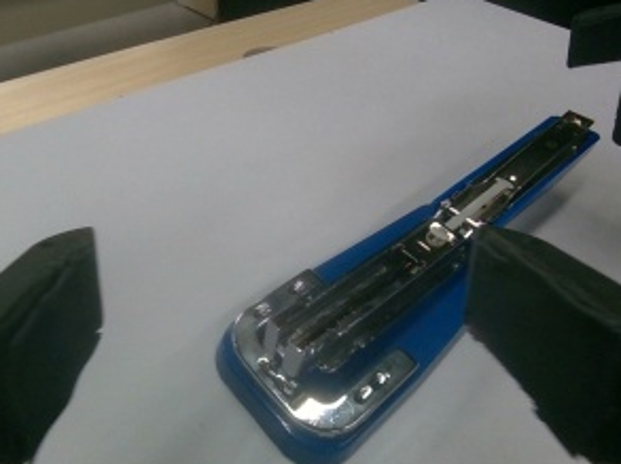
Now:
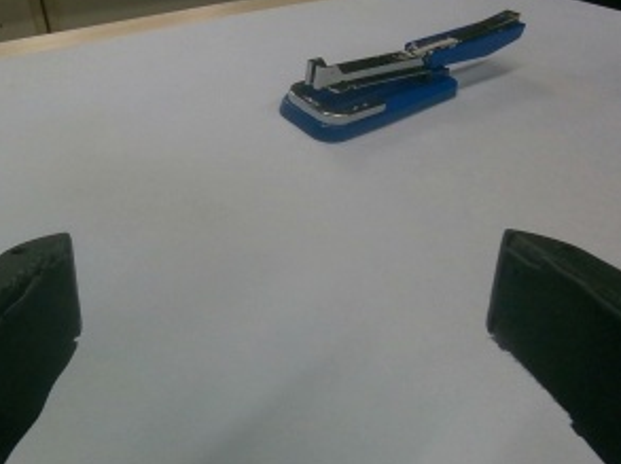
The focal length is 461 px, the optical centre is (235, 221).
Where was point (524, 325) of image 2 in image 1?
on the gripper
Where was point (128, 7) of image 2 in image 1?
[37, 2]
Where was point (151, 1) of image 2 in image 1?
out of view
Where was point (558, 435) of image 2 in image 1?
out of view
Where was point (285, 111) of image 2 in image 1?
[228, 374]
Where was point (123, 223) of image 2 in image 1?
out of view
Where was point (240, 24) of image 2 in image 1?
[152, 110]
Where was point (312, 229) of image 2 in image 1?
out of view
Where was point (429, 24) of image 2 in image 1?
[428, 95]
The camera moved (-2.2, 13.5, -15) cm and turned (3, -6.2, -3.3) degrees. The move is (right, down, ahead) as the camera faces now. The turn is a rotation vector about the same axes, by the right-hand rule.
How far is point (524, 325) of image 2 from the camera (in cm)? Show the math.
Match in image 1: it moves with the camera, so can't triangulate
Depth ≈ 8.2 cm
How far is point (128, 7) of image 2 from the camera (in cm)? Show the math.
Match in image 1: (37, 2)
Lens distortion: small
Without the rotation = (37, 2) rotated by (-3, 6.2, 3.3) degrees = (109, 29)
Parallax in y = 29 − 7 = 22 px
Pixels from centre = 29 − 221 = -192 px
Depth = (focal length × move down − pixels from centre × move ahead) / parallax = (461 × 13.5 − (-192) × (-15)) / 22 = (6223.5 − 2880) / 22 = 3343.5 / 22 = 152.0 cm
